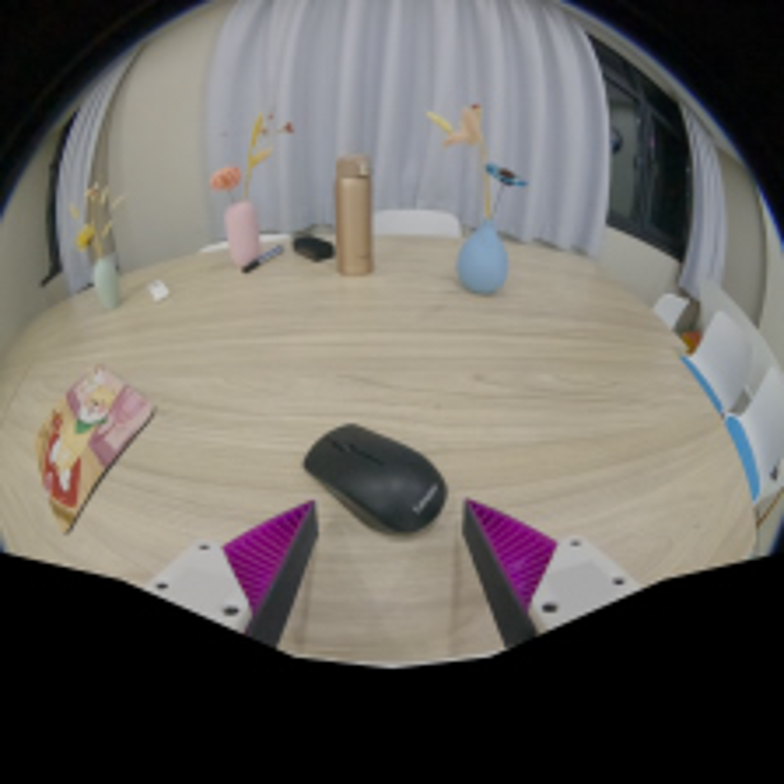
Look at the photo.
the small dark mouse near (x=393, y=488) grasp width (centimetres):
5.8
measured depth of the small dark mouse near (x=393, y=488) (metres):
0.189
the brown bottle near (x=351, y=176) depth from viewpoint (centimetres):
39.5
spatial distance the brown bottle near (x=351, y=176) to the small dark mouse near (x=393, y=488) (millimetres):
455
